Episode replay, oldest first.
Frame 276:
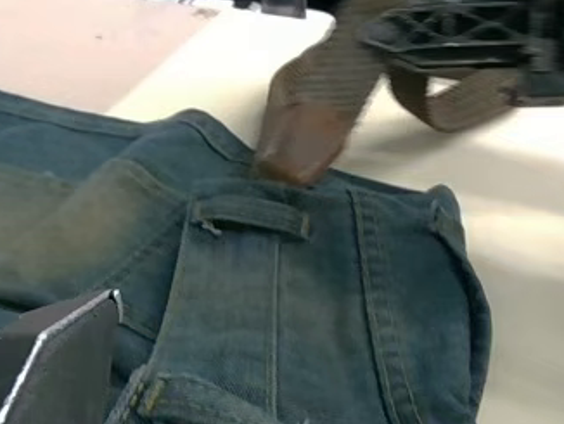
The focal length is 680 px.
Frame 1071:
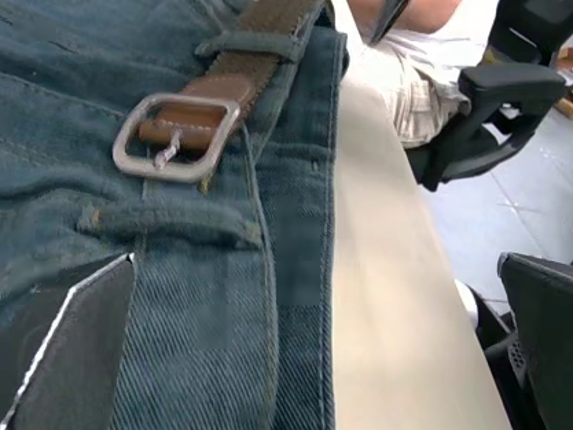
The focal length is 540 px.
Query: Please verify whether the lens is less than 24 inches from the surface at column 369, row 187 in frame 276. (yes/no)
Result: Yes
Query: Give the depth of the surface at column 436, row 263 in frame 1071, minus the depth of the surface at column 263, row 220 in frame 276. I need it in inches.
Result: -2.2 inches
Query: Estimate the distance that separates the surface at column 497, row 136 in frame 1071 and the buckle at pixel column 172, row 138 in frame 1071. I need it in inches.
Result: 34.7 inches
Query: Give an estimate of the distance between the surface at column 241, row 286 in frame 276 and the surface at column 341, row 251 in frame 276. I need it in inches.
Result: 2.1 inches
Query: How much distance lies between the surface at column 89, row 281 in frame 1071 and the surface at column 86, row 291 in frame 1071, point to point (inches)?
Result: 0.1 inches
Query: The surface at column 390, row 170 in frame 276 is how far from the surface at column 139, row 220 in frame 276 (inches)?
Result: 6.3 inches
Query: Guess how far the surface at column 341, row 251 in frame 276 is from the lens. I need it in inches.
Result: 12.2 inches
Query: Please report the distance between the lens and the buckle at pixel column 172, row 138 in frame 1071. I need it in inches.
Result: 8.1 inches
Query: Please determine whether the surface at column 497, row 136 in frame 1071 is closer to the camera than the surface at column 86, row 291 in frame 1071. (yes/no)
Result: No
